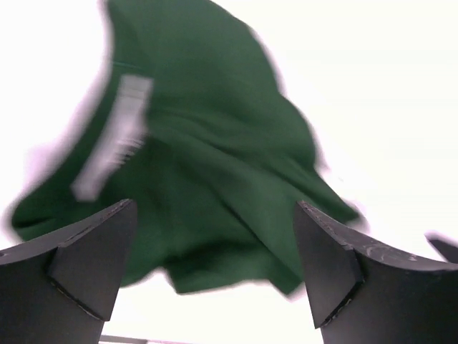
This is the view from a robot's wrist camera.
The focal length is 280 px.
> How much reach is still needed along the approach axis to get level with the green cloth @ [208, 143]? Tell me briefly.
Roughly 87 mm ahead of the tips.
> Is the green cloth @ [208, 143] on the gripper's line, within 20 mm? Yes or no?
No
